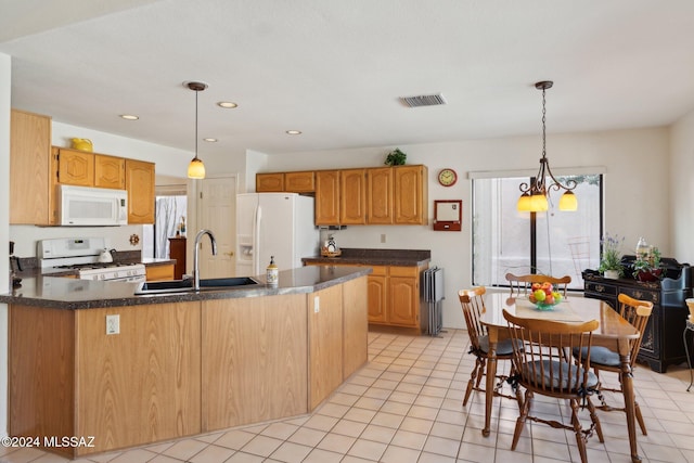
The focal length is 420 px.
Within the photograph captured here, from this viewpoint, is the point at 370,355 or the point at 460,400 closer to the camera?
the point at 460,400

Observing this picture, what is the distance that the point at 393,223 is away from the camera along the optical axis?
5363 millimetres

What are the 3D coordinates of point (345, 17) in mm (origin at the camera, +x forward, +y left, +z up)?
(2160, 8, 1100)

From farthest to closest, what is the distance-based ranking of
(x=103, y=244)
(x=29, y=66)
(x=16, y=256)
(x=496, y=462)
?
(x=103, y=244) > (x=16, y=256) > (x=29, y=66) > (x=496, y=462)

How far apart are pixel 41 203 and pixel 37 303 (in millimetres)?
1447

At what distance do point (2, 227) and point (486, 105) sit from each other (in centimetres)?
371

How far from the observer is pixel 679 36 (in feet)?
7.75

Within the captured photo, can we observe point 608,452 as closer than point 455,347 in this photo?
Yes

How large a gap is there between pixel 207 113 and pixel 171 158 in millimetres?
1979

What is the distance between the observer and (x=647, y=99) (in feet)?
11.6

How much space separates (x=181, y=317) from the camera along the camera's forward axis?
254 cm

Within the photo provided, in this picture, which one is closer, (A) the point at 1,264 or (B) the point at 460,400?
(A) the point at 1,264

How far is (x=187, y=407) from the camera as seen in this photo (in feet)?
8.47

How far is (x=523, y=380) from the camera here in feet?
8.10

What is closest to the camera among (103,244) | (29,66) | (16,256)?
(29,66)

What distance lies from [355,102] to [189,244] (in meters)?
3.72

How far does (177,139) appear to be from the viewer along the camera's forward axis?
5070 millimetres

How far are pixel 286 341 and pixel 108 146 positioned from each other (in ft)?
11.6

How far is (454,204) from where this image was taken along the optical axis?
530 centimetres

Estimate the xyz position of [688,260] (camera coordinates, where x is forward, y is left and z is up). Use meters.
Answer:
(4.00, -3.25, -0.28)

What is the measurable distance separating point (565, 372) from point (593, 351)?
40cm

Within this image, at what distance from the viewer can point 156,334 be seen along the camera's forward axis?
249 centimetres

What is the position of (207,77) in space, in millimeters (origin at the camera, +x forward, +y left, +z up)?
(3010, 999, 1104)
